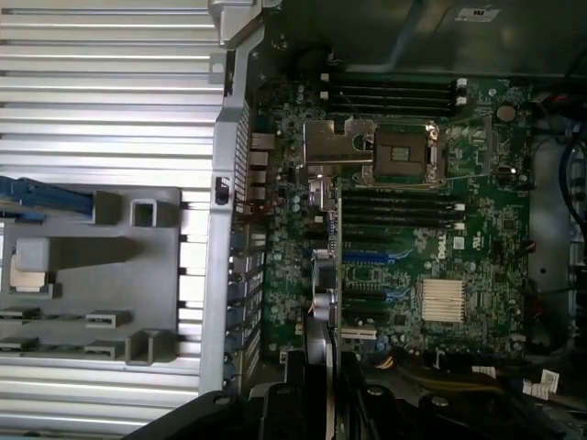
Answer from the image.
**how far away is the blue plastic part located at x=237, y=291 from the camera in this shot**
275 mm

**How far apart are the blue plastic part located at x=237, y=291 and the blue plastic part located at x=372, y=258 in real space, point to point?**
179 mm

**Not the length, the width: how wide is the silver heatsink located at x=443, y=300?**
44 mm

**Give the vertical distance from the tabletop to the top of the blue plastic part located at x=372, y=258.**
19 mm

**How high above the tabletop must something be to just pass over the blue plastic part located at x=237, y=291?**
155 mm

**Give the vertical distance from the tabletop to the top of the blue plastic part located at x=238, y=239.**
156 mm

